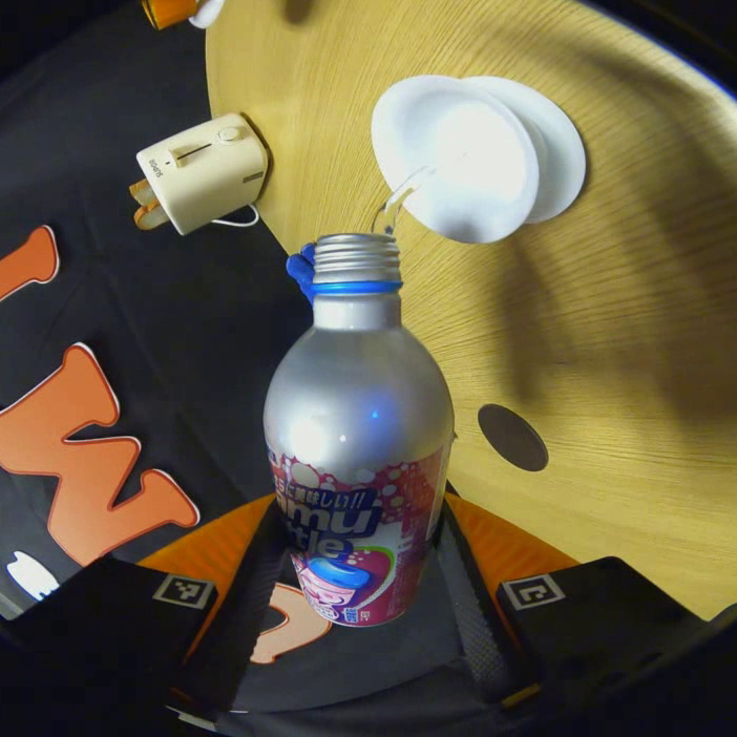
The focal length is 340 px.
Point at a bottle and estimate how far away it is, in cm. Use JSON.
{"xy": [360, 418], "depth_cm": 8.5}
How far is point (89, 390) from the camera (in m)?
0.40
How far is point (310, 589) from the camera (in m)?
0.11
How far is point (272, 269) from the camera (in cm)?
56.6
